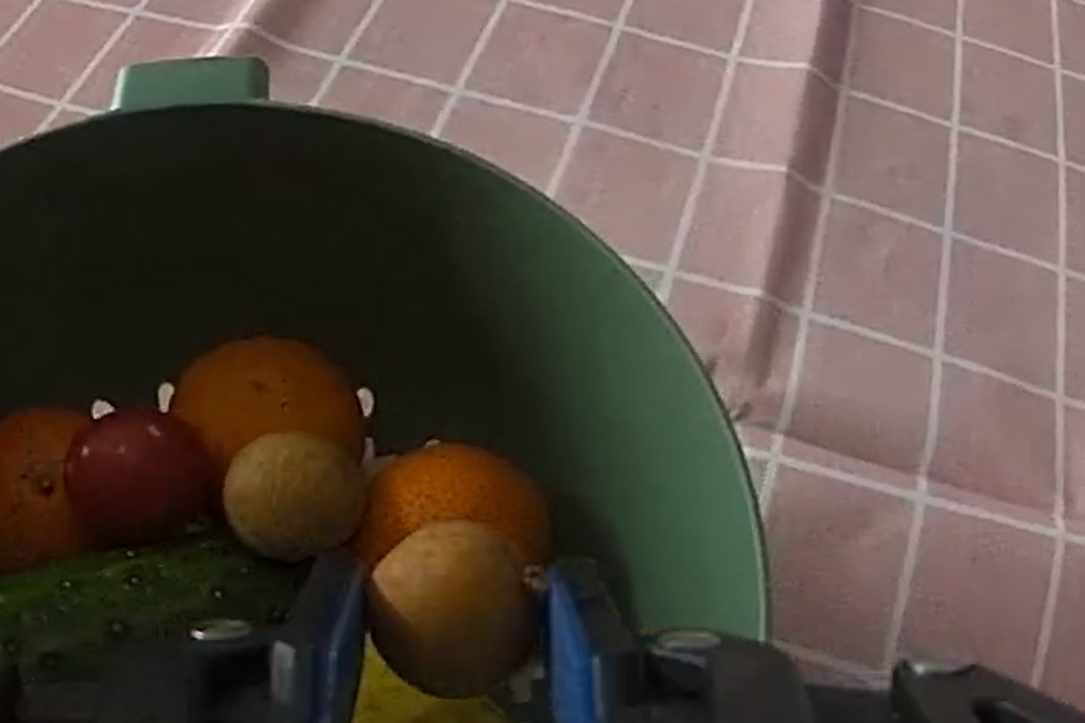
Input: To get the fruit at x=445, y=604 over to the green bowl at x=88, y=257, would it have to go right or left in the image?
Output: Left
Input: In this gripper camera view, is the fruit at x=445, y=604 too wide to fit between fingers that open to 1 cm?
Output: Yes
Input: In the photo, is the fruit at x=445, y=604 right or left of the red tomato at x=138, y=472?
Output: Right
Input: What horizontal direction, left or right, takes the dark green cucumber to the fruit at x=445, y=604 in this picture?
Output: Right
